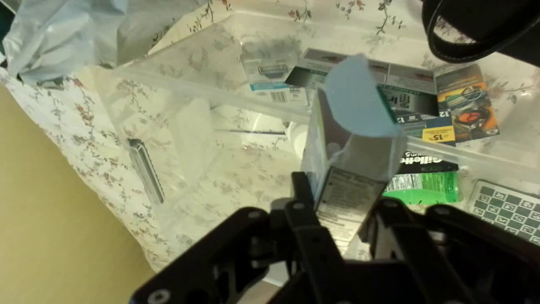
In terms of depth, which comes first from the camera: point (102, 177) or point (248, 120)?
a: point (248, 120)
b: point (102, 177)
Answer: a
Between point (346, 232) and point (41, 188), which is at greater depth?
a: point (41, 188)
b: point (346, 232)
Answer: a
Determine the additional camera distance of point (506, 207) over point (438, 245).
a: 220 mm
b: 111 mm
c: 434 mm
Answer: c
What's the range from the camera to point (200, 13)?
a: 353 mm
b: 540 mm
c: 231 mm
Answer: b
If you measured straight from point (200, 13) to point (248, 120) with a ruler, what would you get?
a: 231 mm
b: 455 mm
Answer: a
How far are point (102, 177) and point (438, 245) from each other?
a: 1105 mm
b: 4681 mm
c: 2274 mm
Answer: a
